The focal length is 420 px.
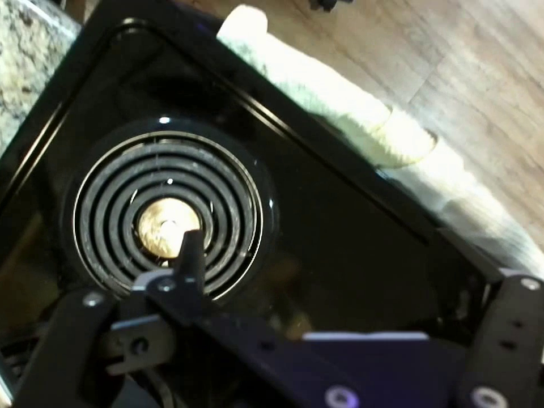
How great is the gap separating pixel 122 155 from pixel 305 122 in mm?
159

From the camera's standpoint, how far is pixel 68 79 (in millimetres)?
313

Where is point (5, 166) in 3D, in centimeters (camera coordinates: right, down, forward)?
(-21.3, -3.0, 31.8)

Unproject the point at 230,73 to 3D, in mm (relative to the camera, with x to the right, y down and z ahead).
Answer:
(-34, -108, 341)

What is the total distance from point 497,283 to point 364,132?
1.153ft

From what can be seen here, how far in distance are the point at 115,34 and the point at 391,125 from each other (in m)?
0.291

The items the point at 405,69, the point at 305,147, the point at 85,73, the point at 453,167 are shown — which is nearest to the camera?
the point at 85,73

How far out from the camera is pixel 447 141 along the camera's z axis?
1468mm

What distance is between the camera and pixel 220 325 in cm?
9.1

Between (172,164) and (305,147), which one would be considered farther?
(305,147)

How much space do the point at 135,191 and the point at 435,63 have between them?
4.253ft

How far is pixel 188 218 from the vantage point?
1.172 ft

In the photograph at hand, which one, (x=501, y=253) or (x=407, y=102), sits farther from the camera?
(x=407, y=102)

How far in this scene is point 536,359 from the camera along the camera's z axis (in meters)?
0.086

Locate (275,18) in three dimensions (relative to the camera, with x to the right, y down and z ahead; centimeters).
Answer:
(0.7, -54.7, 123.5)

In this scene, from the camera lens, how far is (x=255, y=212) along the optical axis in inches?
14.69

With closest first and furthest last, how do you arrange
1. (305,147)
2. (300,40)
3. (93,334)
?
(93,334) < (305,147) < (300,40)

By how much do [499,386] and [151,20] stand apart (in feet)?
1.069

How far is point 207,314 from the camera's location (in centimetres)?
9.7

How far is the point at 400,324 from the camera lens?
45.5 cm

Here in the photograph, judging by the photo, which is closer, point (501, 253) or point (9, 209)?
point (9, 209)

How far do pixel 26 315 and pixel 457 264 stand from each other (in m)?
0.366

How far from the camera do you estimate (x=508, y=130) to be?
150.5 cm
